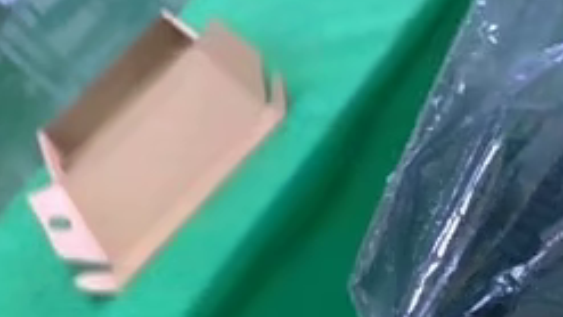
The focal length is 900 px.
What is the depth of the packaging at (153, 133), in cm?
95.9
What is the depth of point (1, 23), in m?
6.168
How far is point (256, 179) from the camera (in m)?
0.856
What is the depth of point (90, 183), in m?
1.046
